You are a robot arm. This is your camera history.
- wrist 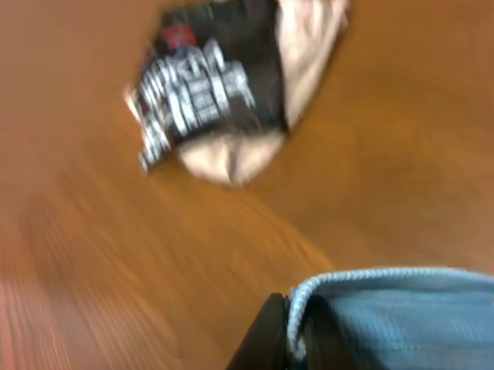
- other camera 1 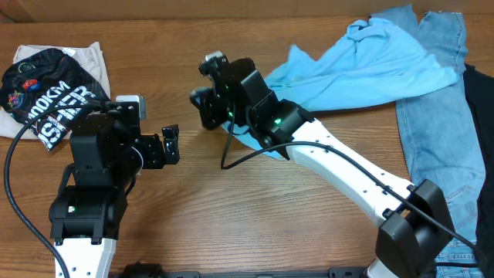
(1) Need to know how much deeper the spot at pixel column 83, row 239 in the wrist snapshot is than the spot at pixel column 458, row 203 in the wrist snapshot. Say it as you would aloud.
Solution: twenty-seven centimetres
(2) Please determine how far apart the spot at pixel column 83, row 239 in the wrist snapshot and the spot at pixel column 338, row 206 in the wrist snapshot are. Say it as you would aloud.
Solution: thirty-nine centimetres
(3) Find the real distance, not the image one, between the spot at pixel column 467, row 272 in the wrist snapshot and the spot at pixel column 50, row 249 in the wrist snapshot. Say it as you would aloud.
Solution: fifty-seven centimetres
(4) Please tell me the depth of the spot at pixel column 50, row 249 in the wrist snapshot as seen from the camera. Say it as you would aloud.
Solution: sixty-one centimetres
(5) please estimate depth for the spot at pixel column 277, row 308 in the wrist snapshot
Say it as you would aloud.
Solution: eight centimetres
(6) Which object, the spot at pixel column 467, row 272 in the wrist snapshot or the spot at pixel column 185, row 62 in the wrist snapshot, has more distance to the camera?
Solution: the spot at pixel column 185, row 62 in the wrist snapshot
